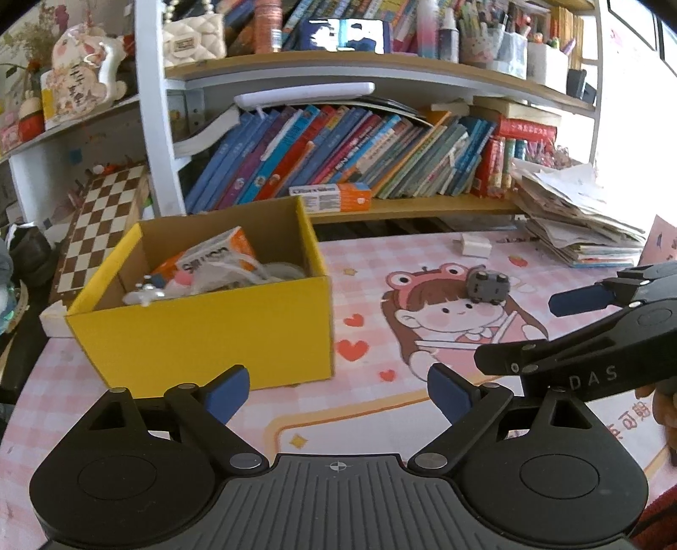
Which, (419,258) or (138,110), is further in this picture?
(138,110)

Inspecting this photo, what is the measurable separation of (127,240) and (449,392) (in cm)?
40.1

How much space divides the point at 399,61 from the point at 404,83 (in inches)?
9.43

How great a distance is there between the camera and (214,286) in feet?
0.841

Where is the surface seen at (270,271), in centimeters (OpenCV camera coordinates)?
(-8.8, -2.6, 39.2)

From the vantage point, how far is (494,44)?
39.1cm

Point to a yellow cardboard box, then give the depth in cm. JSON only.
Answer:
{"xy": [203, 330], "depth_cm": 23.9}

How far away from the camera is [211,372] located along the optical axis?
0.874 ft

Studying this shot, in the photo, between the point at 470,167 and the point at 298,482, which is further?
the point at 470,167

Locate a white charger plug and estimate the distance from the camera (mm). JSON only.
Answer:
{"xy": [474, 246], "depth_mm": 501}

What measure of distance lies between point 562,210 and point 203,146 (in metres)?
0.638

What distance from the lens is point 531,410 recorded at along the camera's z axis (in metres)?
0.078

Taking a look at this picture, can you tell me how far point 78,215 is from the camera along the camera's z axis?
422mm

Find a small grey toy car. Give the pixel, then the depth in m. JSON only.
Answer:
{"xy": [487, 288], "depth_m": 0.392}

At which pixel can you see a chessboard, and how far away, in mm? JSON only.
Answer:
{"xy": [102, 224], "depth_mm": 414}

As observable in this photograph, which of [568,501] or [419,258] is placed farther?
[419,258]

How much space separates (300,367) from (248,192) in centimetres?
40.5

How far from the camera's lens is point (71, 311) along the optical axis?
20.7 cm

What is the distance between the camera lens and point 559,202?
0.440 meters

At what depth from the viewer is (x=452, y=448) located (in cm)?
6.3

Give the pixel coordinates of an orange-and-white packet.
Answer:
(216,254)

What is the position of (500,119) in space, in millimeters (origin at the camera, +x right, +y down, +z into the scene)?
(369, -397, 579)
